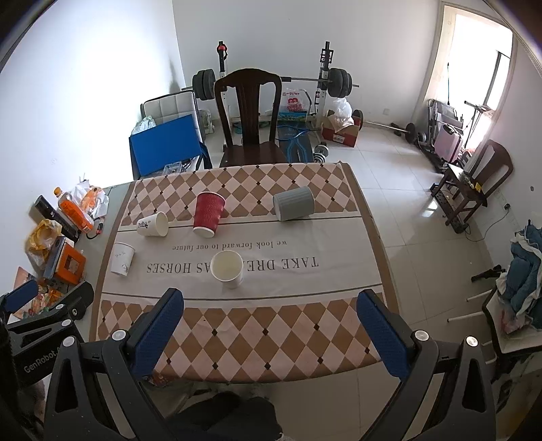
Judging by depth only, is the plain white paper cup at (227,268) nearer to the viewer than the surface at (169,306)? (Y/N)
N.
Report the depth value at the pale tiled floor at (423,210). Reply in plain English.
The pale tiled floor at (423,210) sits about 1560 mm away.
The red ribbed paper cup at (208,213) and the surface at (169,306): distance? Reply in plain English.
The distance is about 477 mm.
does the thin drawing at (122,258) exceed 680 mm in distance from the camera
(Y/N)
N.
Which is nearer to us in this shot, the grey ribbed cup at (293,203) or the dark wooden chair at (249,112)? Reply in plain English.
The grey ribbed cup, by the look of it.
